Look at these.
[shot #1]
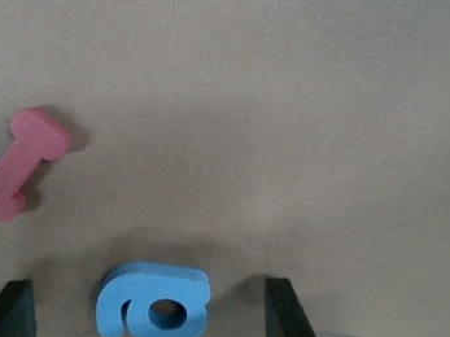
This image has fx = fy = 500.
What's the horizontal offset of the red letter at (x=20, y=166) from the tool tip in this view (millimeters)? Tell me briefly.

From here, 35 mm to the left.

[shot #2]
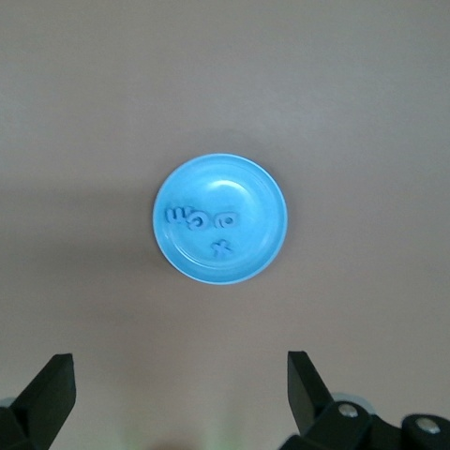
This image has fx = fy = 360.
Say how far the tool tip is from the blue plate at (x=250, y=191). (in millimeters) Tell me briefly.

Close to 410 mm.

